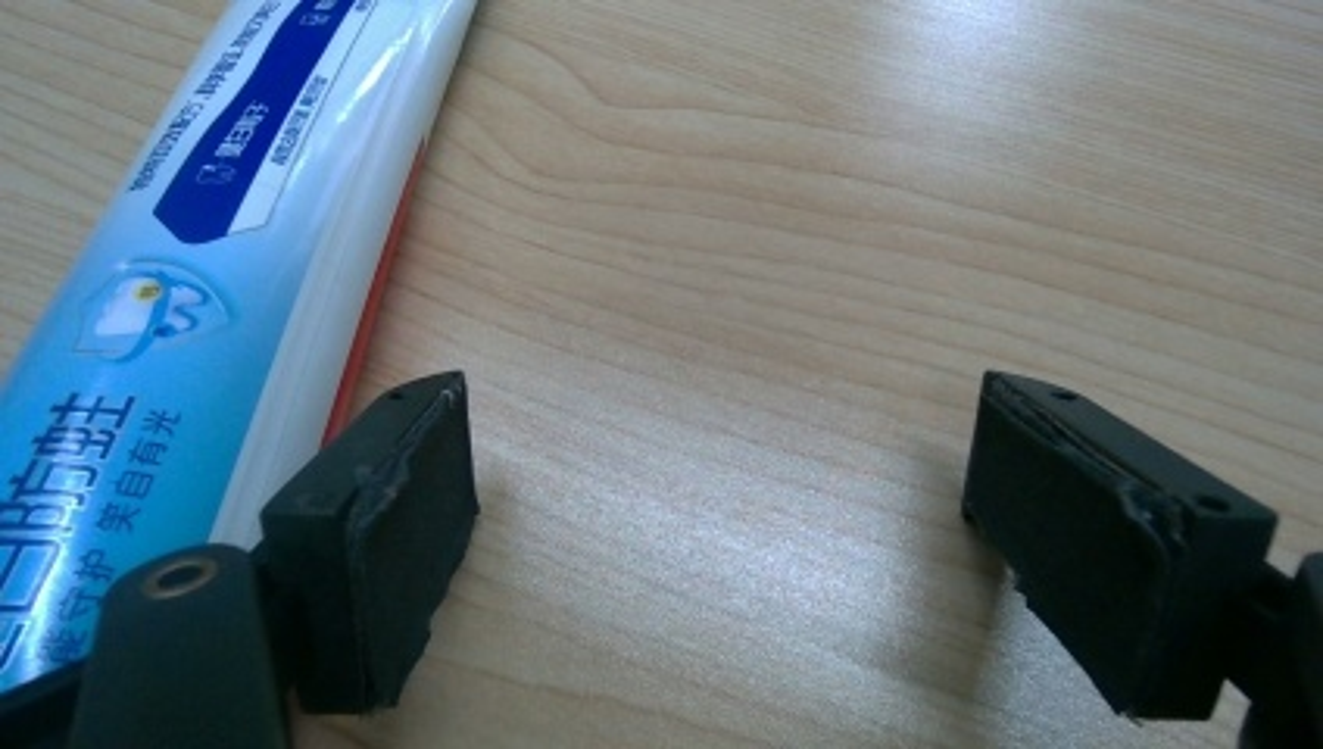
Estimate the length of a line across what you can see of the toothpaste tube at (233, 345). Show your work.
Real span ≈ 3.7 cm
Edge pixels: (82, 256), (332, 404)
Span in the image = √((332 - 82)² + (404 - 256)²) = 291 px
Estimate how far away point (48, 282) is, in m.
0.13
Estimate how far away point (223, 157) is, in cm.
10.0
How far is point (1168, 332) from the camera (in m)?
0.12
